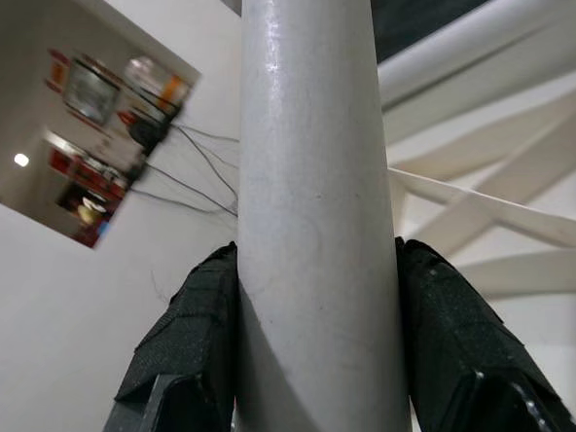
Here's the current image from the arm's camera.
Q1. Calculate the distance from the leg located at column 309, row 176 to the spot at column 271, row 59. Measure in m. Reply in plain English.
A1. Best guess: 0.031 m.

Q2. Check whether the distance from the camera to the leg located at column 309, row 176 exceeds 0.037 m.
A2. yes

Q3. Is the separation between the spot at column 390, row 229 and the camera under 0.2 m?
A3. yes

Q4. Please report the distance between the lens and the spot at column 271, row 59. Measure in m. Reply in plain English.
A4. The depth is 0.091 m.

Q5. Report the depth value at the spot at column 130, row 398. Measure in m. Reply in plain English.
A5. Maybe 0.060 m.

